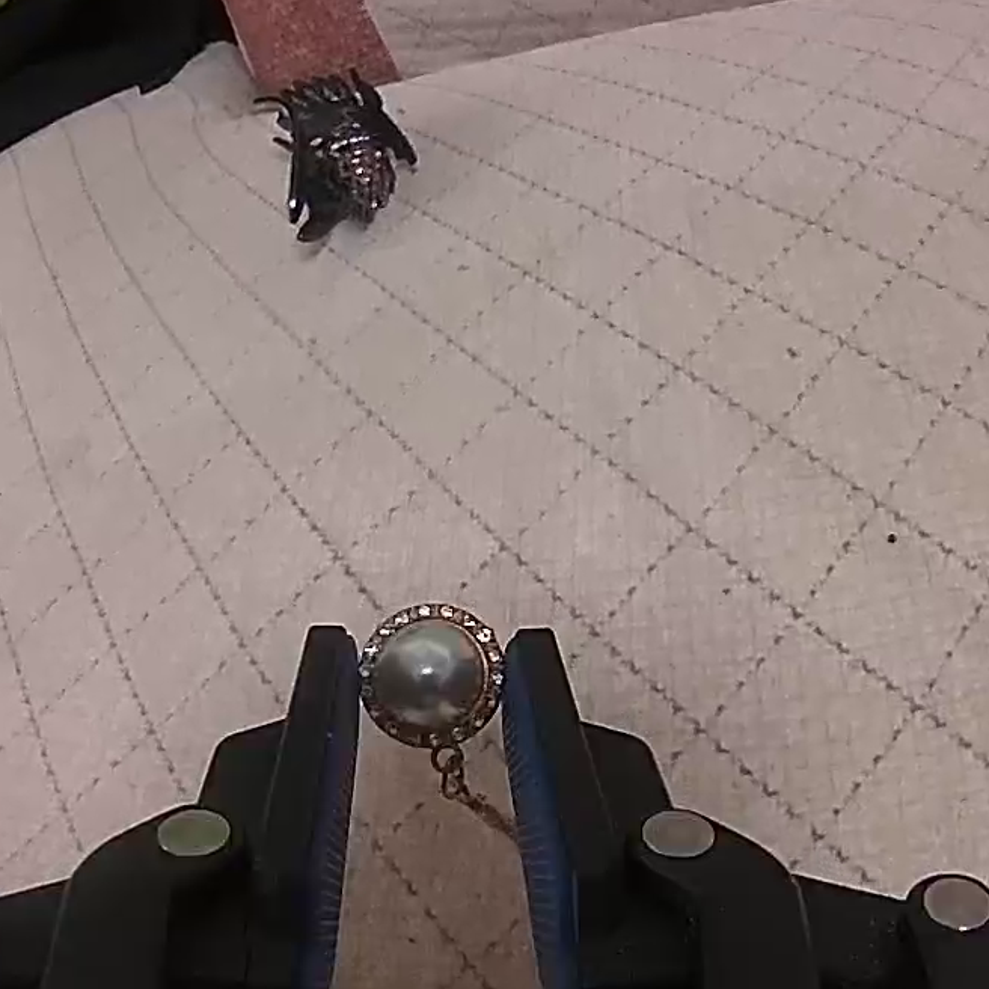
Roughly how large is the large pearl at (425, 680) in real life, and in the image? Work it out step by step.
Real size ≈ 1.6 cm
Edges: (403, 725), (454, 624)
Size in the image = sqrt((454 - 403)^2 + (725 - 624)^2) = 113 px
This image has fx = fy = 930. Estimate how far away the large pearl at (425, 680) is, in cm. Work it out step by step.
Depth = focal length * real size / size in the image = 930 * 1.6 / 113 = 13.2 cm
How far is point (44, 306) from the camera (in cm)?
41.2
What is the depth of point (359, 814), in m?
0.195
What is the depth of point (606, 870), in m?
0.075
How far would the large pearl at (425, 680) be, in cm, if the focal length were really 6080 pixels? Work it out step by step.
Depth = focal length * real size / size in the image = 6080 * 1.6 / 113 = 86.1 cm
